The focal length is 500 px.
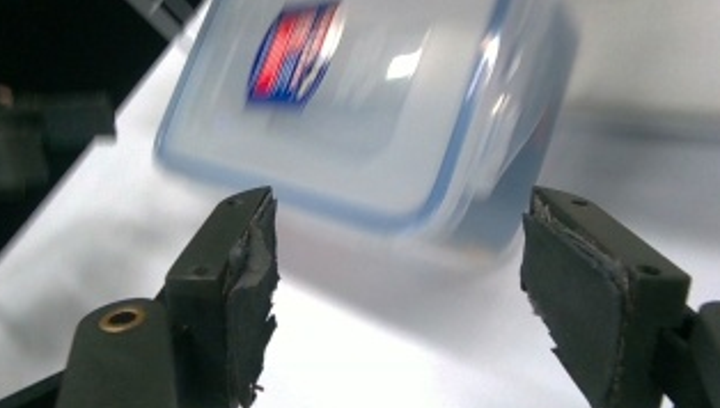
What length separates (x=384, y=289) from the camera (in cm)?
22.3

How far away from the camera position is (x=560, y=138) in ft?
0.697

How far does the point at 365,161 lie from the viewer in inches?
6.57

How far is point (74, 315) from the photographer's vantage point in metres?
0.345

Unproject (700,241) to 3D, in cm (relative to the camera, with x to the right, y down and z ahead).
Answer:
(11.2, 1.2, 16.4)

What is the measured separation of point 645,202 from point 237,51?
184 millimetres

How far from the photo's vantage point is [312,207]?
17.6 cm

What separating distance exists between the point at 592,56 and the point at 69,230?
40.8 cm

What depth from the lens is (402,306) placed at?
0.214 metres

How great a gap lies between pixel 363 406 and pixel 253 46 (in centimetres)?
16.2

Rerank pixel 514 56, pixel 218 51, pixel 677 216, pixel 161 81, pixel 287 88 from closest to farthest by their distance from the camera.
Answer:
pixel 514 56, pixel 677 216, pixel 287 88, pixel 218 51, pixel 161 81

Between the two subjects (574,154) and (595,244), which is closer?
(595,244)

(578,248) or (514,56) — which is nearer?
(578,248)

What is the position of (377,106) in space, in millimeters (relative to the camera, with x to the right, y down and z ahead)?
(6, -33, 169)

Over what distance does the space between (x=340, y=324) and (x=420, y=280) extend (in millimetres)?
42

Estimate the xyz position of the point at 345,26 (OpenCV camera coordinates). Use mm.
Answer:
(-6, -68, 189)

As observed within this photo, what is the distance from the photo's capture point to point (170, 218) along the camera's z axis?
1.142ft

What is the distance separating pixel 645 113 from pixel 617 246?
0.138 m

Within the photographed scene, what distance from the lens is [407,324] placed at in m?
0.207

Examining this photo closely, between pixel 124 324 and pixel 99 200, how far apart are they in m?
0.396

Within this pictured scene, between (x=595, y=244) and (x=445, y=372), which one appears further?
(x=445, y=372)

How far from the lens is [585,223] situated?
3.31 inches

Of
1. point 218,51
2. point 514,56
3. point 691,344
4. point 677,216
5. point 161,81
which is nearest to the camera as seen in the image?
point 691,344
